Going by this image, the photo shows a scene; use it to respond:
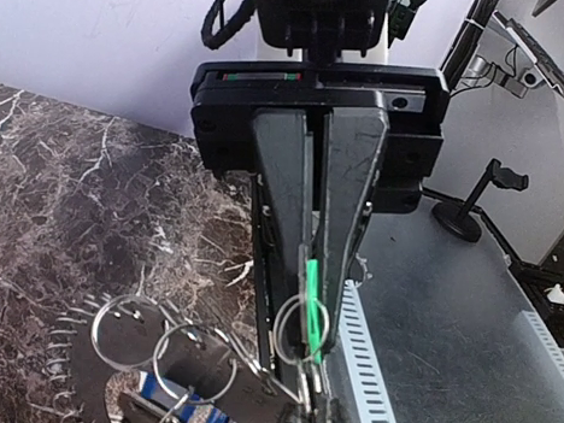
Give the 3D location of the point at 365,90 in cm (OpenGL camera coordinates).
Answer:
(3.0, 4.3, -14.2)

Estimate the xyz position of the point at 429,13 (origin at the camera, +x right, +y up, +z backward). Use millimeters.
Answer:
(255, 345, -633)

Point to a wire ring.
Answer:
[294,341]

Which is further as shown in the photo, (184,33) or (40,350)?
(184,33)

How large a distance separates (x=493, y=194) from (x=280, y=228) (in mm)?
1138

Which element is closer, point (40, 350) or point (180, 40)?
point (40, 350)

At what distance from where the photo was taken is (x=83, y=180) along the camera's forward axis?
0.464 meters

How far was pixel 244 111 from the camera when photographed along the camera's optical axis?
14.6 cm

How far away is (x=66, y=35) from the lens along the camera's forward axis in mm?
608

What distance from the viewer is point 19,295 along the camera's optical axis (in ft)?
0.999

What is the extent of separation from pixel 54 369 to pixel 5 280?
10.0cm

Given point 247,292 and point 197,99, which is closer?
point 197,99

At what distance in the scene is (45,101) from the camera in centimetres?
57.3

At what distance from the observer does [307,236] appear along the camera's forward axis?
0.127m

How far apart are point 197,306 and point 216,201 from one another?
18.7 cm

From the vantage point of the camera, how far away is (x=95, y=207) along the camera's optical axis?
1.431ft

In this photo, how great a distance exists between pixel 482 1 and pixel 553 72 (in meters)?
0.177

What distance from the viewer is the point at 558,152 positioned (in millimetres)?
1040
